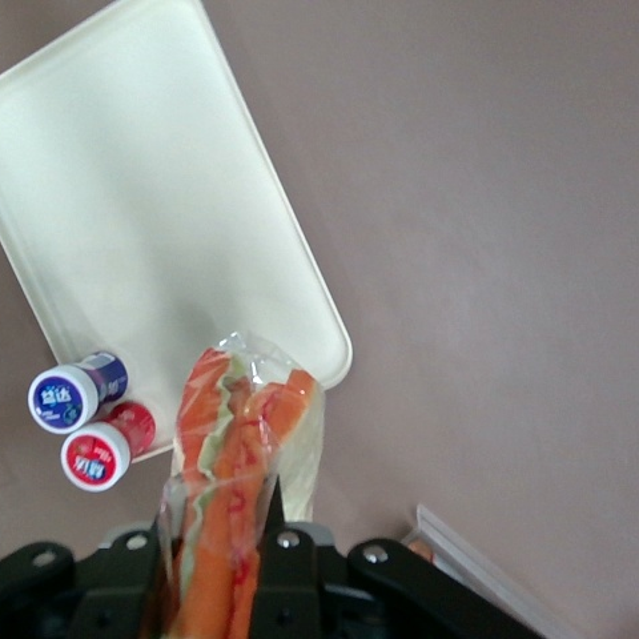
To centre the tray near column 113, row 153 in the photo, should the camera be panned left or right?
left
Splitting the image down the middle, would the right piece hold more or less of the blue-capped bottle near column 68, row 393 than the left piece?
less
